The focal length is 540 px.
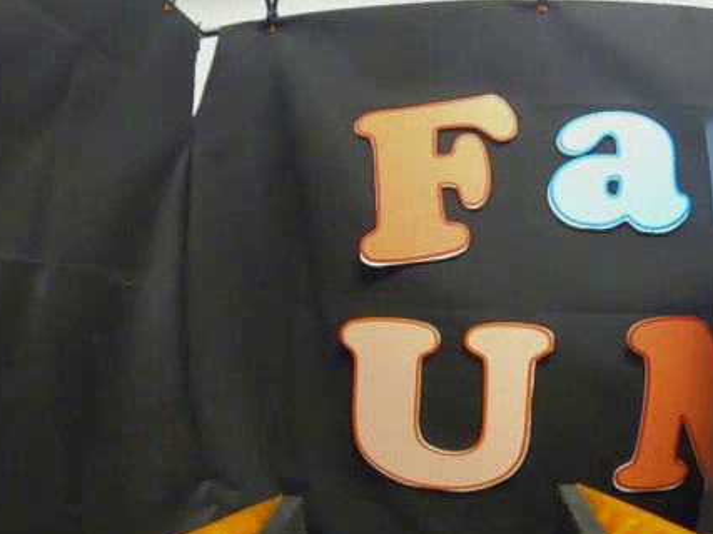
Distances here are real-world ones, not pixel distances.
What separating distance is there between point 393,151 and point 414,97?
13.6 cm

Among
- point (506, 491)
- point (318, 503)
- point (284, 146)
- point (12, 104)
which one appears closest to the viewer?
point (12, 104)

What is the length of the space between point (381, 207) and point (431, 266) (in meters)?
0.155

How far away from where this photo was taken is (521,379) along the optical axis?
0.780 m

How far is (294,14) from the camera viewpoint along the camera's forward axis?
112.2 centimetres

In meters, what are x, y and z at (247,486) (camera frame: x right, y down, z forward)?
(-0.207, 0.449, 0.881)

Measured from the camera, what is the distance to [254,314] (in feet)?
3.179

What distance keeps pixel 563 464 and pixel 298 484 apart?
0.476 meters

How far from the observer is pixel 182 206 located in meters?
0.990

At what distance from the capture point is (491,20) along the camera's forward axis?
980 millimetres

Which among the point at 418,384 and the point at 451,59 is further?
the point at 451,59

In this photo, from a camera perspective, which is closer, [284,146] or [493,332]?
[493,332]

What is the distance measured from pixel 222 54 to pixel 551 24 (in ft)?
2.345

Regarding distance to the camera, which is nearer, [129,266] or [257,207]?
[129,266]

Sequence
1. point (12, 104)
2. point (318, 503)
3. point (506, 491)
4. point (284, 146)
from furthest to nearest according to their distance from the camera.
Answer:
point (284, 146), point (318, 503), point (506, 491), point (12, 104)

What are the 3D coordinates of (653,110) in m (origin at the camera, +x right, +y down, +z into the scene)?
(0.531, -0.323, 0.818)

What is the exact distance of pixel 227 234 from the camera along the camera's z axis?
995 mm

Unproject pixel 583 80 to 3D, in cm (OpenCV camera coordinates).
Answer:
(42.0, -40.1, 88.2)

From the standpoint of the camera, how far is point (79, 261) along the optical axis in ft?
2.313

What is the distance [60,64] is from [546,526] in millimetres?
1100

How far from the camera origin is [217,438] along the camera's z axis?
899 millimetres

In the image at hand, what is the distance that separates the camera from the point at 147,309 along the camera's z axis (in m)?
0.855

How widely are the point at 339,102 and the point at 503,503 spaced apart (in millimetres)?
889
